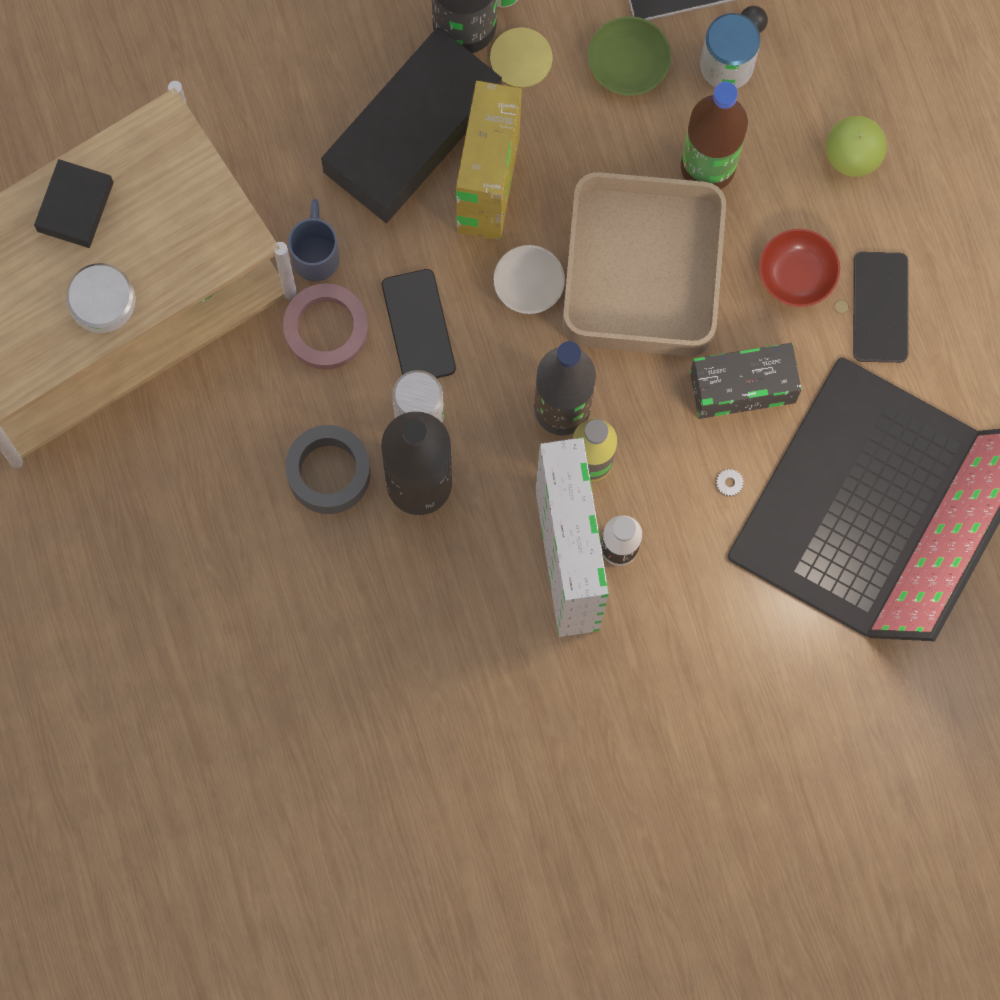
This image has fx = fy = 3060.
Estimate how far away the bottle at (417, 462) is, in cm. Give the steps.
Physical span: about 8.4 cm
Edges: (383, 464), (450, 461)
Span in the image = sqrt((450 - 383)^2 + (464 - 461)^2) = 67 px
Depth = focal length * physical span / span in the image = 3060 * 8.4 / 67 = 383.6 cm
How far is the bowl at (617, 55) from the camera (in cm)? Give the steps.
Physical span: about 11.2 cm
Edges: (588, 55), (670, 55)
Span in the image = 670 - 588 = 82 px
Depth = focal length * physical span / span in the image = 3060 * 11.2 / 82 = 418.0 cm
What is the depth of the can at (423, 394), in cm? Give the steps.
Physical span: about 6.5 cm
Edges: (392, 392), (442, 396)
Span in the image = sqrt((442 - 392)^2 + (396 - 392)^2) = 50 px
Depth = focal length * physical span / span in the image = 3060 * 6.5 / 50 = 397.8 cm
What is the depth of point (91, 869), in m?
3.987
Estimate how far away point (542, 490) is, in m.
3.912
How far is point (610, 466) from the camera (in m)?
4.058
